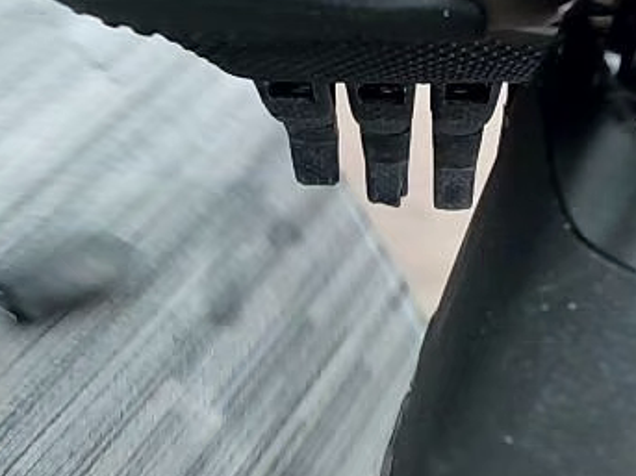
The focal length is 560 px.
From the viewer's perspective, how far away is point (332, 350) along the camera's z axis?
2.363ft

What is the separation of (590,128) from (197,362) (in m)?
0.65

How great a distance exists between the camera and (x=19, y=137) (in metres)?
0.61

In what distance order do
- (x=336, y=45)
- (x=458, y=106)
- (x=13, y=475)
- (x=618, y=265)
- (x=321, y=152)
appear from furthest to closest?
(x=13, y=475)
(x=321, y=152)
(x=458, y=106)
(x=336, y=45)
(x=618, y=265)

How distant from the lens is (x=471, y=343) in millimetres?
63

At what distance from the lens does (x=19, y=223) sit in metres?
0.61

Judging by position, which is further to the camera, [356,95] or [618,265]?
[356,95]

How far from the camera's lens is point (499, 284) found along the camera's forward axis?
0.193ft

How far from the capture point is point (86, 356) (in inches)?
24.50

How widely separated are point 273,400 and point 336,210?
0.24 metres

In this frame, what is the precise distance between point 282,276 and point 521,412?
0.64 meters

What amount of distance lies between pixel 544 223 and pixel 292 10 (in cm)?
3.6

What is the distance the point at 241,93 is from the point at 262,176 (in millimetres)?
103

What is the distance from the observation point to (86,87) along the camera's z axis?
0.63 meters

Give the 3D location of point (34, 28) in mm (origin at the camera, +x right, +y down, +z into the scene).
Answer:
(-279, -213, 620)

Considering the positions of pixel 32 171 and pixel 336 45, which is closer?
pixel 336 45

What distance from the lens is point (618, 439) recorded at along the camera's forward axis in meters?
0.06

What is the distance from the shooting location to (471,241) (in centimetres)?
6.5

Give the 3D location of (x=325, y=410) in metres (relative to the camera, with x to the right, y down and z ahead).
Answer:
(0.013, 0.207, 0.713)

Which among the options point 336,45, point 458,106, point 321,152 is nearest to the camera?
point 336,45

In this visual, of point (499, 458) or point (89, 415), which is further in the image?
point (89, 415)

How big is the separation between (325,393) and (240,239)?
21.3 cm

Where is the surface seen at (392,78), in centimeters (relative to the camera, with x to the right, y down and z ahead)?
(1.2, -2.6, 8.8)
